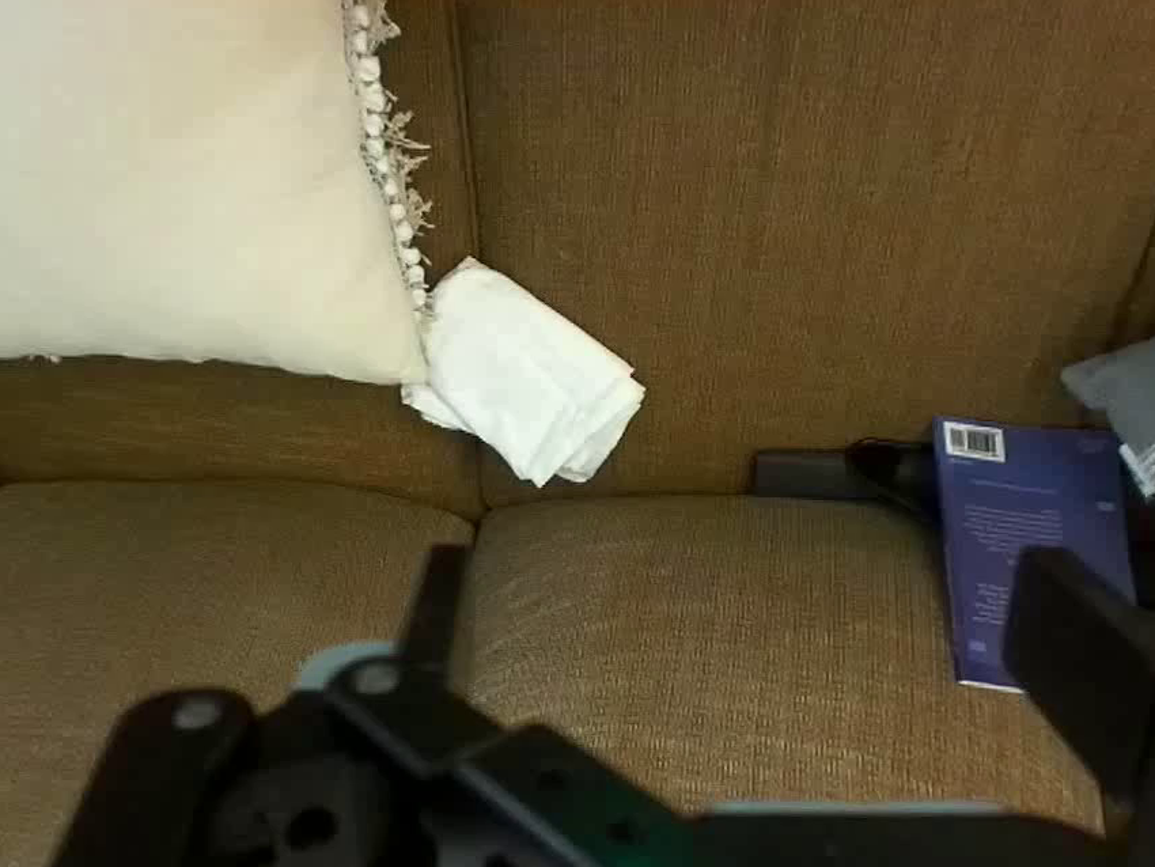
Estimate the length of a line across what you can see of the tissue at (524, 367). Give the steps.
Physical size ≈ 12.9 cm
Edge pixels: (480, 437), (559, 313)
Size in the image = √((559 − 480)² + (437 − 313)²) = 147 px
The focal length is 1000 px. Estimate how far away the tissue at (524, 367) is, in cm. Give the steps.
Distance = focal length × physical size / size in the image = 1000 × 12.9 / 147 = 87.8 cm
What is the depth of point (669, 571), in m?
0.82
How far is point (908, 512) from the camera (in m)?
0.85
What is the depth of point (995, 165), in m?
0.72
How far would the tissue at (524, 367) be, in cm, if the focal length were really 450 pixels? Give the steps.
Distance = focal length × physical size / size in the image = 450 × 12.9 / 147 = 39.5 cm
